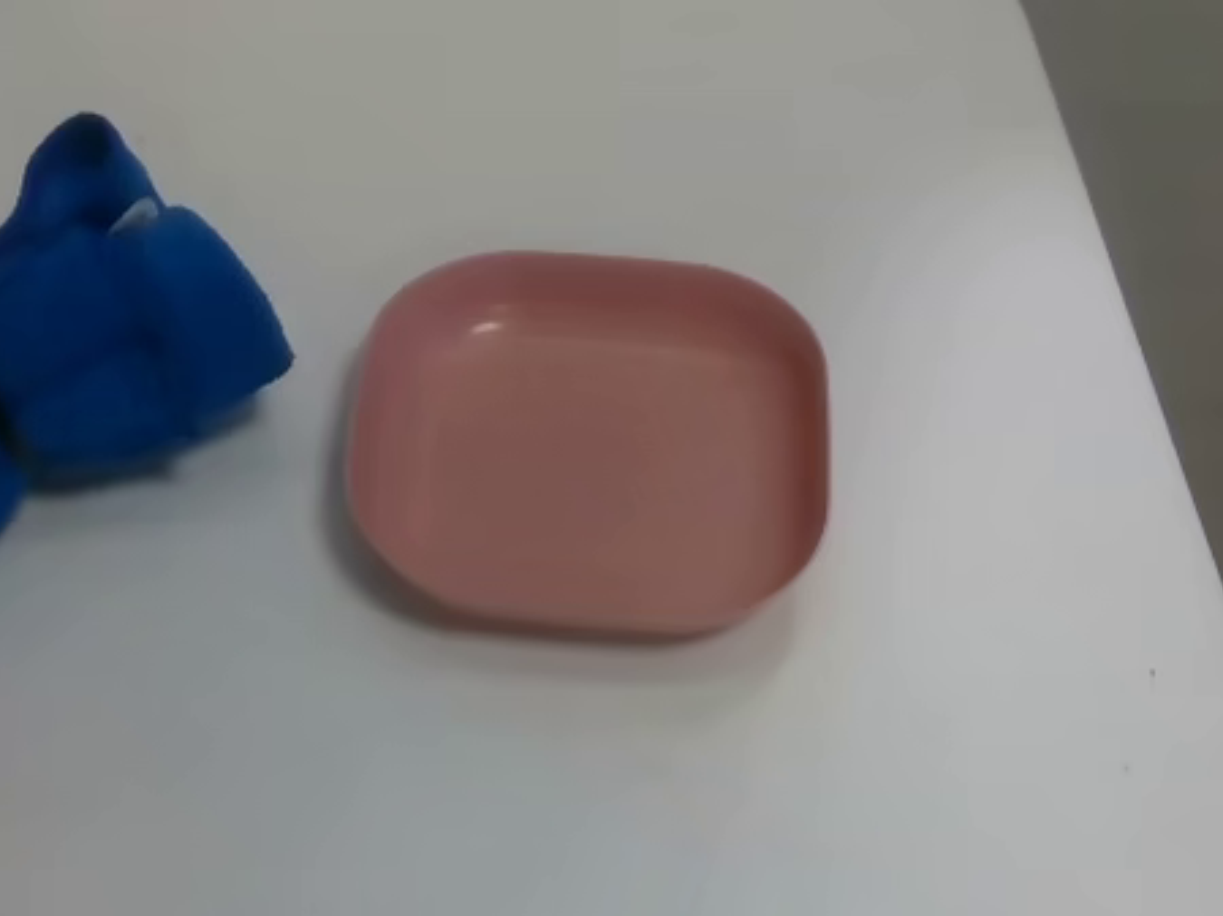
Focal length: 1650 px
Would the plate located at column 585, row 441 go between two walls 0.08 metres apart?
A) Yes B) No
B

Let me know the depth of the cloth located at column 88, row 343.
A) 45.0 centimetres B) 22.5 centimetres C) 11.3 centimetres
A

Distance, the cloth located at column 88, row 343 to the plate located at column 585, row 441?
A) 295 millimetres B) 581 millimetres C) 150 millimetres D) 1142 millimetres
C

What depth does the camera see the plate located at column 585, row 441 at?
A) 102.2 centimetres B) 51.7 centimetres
B

